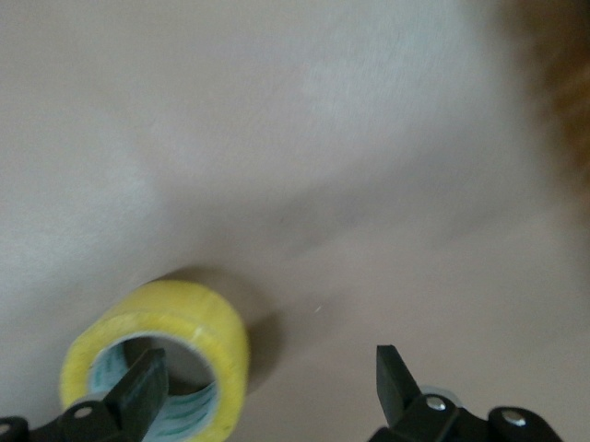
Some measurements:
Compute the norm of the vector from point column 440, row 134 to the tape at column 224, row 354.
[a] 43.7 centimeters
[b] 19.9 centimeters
[b] 19.9 centimeters
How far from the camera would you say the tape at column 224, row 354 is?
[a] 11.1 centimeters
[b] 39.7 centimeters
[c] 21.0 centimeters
[c] 21.0 centimeters
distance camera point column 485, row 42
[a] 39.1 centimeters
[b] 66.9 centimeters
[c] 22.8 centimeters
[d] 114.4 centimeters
[c] 22.8 centimeters
